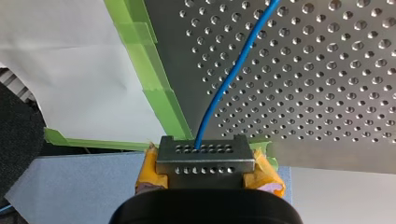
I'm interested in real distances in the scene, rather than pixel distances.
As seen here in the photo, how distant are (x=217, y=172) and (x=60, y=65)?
35.1 centimetres

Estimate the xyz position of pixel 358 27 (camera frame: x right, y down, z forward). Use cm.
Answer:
(13.2, -7.7, 23.5)

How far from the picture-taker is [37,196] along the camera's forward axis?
0.63 m

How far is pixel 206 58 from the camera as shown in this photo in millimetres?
303

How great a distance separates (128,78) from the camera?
35.9 cm

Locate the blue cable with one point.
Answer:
[233,73]

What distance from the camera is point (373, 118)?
0.985 ft

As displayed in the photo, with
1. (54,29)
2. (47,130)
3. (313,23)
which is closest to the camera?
(313,23)

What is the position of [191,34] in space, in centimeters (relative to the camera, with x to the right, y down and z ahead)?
(-0.7, -8.6, 28.2)

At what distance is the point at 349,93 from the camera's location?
289 mm

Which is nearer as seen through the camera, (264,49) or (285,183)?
(264,49)

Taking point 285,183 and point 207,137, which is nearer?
point 207,137

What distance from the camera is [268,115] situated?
13.38 inches

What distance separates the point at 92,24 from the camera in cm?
31.2

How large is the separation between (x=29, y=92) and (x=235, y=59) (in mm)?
413

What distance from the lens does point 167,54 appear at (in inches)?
12.23

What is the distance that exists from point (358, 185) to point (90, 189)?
50.1 cm

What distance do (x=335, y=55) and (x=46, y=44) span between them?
1.133 feet
